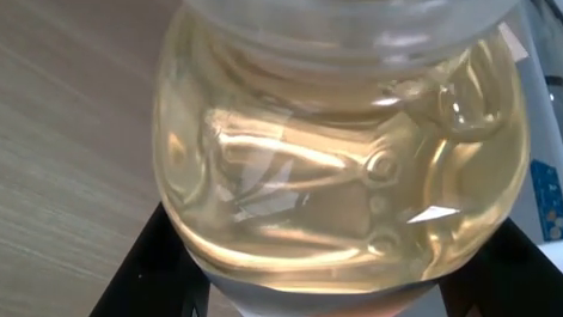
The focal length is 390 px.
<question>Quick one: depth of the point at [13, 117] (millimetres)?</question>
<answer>313 mm</answer>
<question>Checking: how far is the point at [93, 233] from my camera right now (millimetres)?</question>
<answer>327 mm</answer>
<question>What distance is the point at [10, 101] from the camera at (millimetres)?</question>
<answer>314 mm</answer>
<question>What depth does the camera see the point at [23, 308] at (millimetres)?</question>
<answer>278 mm</answer>
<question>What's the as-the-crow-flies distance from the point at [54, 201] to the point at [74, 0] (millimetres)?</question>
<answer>201 mm</answer>
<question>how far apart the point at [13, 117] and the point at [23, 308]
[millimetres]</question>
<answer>148 mm</answer>
